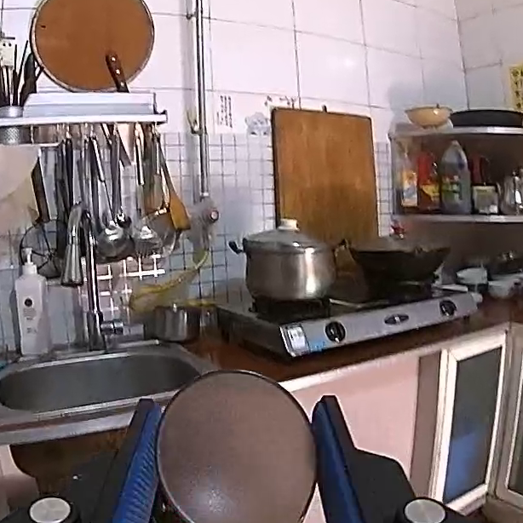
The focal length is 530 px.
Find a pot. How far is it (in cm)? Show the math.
Position in the image: (289, 267)
Edges: (245, 282), (329, 247)
Span in the image = √((329 − 245)² + (282 − 247)²) = 91 px
True span ≈ 23.5 cm
Depth = focal length × true span ÷ span in the image = 530 × 23.5 ÷ 91 = 136.9 cm
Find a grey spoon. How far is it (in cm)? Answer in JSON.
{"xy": [237, 447], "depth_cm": 10.6}
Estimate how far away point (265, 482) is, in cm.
10.4
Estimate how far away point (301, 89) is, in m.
1.727
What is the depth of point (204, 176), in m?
1.556
